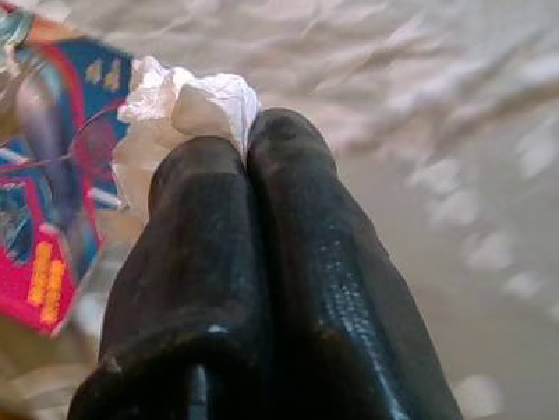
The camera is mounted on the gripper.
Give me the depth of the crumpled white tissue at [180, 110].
9.7 centimeters, roughly.
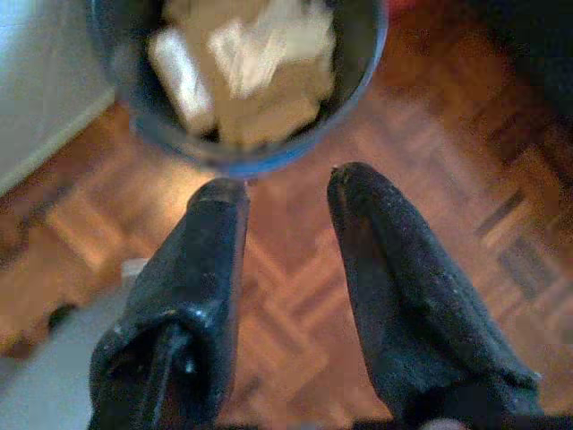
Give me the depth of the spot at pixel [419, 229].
6.5 centimeters, roughly.
